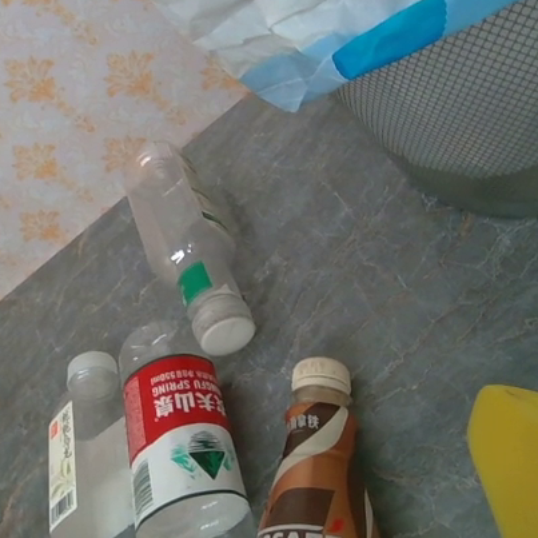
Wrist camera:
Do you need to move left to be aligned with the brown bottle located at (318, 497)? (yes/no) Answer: no
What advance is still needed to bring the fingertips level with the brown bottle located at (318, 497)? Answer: 8.7 centimetres
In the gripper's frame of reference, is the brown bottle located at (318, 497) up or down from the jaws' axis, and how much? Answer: down 14.7 centimetres
